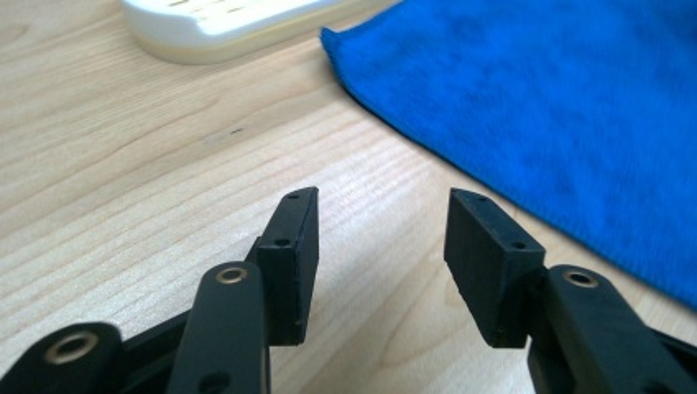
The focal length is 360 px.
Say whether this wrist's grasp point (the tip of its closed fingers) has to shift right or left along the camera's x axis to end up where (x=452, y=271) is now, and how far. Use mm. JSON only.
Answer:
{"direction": "right", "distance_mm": 19}

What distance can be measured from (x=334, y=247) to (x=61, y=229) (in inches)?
3.69

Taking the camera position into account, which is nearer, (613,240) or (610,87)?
(613,240)

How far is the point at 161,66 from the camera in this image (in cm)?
17.0

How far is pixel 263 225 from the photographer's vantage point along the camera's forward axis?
133 mm

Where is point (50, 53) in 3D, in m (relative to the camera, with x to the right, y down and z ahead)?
(-0.139, -0.067, 0.164)

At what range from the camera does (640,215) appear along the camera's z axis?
15.9cm

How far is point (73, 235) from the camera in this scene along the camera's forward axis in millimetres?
120

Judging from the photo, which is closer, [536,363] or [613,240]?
[536,363]

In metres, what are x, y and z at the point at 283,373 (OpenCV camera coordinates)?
(-0.020, 0.054, 0.108)

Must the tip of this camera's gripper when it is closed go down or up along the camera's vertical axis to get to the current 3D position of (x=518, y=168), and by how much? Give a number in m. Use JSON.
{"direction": "up", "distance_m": 0.021}

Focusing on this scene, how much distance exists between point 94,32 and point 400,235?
180 millimetres

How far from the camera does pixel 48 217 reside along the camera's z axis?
0.400ft

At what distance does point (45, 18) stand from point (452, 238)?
0.220 meters

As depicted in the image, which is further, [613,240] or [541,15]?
[541,15]

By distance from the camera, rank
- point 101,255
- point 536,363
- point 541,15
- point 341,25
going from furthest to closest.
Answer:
1. point 541,15
2. point 341,25
3. point 101,255
4. point 536,363

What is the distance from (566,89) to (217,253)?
8.20 inches

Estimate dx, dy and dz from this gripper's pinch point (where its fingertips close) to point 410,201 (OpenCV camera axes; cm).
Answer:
(1.6, -0.6, 3.6)

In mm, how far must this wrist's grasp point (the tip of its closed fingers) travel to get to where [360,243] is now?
25

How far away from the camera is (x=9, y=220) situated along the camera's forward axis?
120mm

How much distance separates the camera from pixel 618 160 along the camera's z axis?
0.178 m

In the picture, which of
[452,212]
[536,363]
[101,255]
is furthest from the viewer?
[101,255]

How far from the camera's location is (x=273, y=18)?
0.178 metres

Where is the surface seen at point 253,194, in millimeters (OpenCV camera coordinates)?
(-37, -1, 140)

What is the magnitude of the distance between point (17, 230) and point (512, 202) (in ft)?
0.609

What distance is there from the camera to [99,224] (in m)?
0.124

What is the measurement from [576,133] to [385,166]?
0.108 metres
